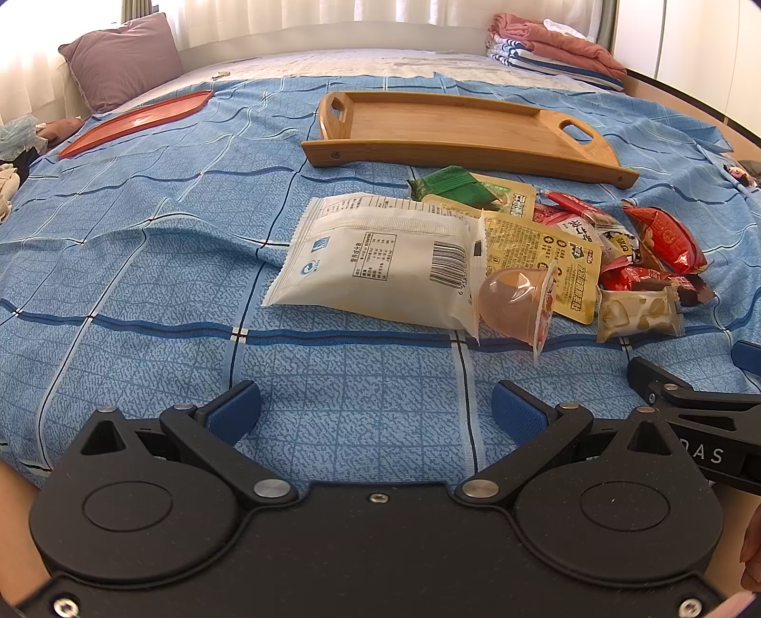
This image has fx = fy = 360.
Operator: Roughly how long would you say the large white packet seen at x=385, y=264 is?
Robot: That's around 10.9 cm.
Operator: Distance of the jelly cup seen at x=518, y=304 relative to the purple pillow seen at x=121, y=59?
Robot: It comes to 157.6 cm.
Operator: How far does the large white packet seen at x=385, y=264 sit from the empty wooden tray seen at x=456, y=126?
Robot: Roughly 32.5 cm in a straight line.
